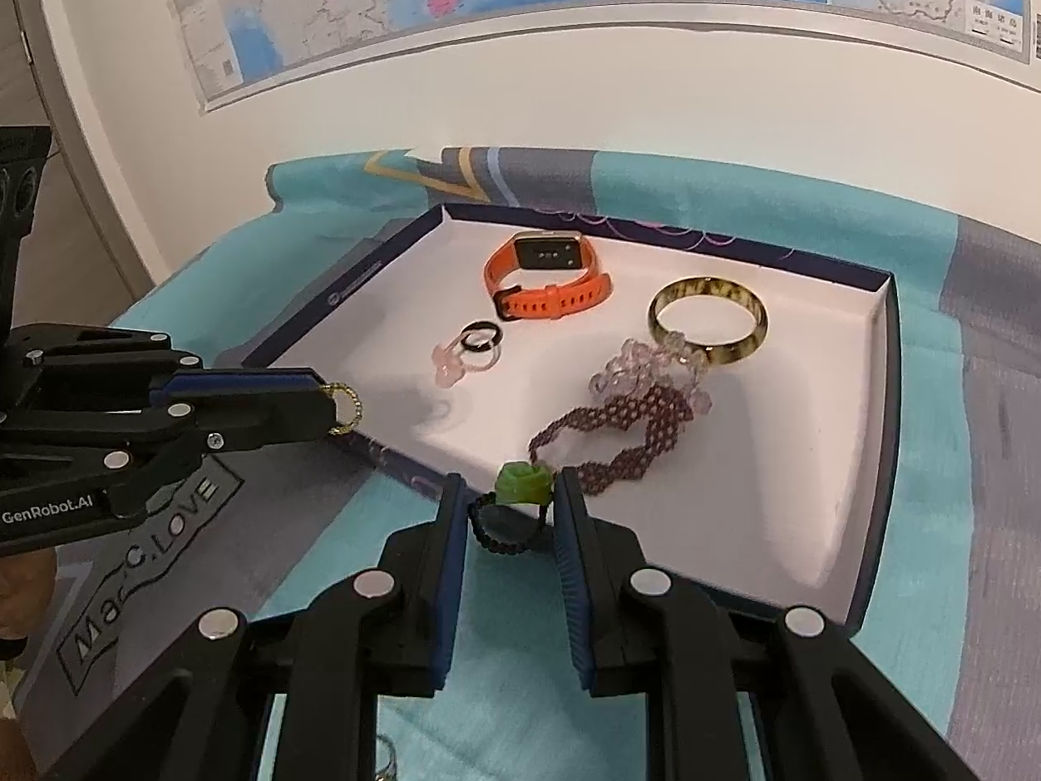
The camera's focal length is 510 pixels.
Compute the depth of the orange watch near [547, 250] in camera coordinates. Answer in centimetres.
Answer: Roughly 30.0 cm from the viewpoint.
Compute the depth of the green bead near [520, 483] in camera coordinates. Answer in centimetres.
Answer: Roughly 12.5 cm from the viewpoint.
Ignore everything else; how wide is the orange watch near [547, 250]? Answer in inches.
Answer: That'd be about 2.8 in.
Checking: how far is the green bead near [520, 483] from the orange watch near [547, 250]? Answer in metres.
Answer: I get 0.201 m.
